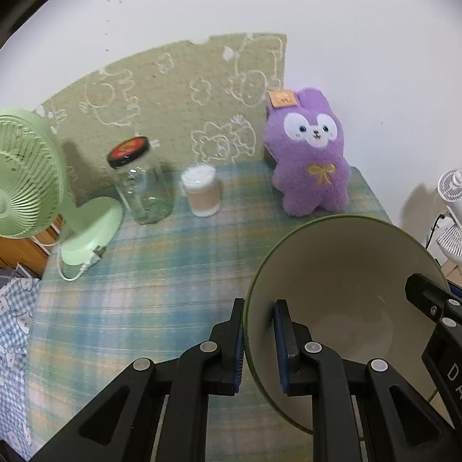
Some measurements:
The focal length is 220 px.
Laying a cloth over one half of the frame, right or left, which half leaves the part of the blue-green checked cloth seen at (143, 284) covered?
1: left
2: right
1: left
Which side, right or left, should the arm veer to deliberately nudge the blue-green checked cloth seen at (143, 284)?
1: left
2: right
1: left
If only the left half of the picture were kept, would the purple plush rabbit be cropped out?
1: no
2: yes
2: yes
